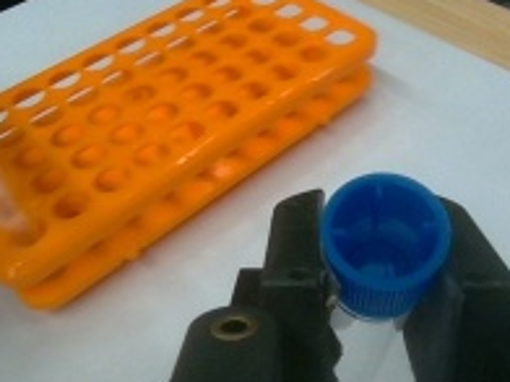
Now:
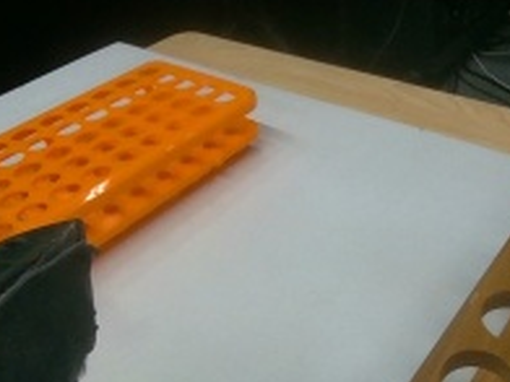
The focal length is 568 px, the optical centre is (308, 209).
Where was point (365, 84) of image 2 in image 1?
[490, 17]
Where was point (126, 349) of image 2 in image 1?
hidden
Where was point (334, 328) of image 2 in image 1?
hidden
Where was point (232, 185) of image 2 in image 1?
[337, 148]
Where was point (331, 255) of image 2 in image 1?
hidden
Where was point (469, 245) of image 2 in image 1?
out of view
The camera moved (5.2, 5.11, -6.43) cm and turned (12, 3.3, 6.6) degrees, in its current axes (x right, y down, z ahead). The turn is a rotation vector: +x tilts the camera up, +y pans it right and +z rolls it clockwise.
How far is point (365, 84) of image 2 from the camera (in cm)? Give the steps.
In image 1: (490, 17)
Lens distortion: small
Without the rotation = (490, 17) rotated by (-12, -3.3, -6.6) degrees = (432, 128)
Shift in x = 432 - 365 = 67 px
Pixels from centre = 432 - 308 = 124 px
Depth = (focal length * move right - pixels from centre * move ahead) / shift = (568 * 5.2 - 124 * (-6.43)) / 67 = (2953.6 - (-797.32)) / 67 = 3750.92 / 67 = 56.0 cm
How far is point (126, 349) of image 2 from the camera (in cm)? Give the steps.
In image 1: hidden, so can't triangulate
Depth by eye ≈ 30.0 cm
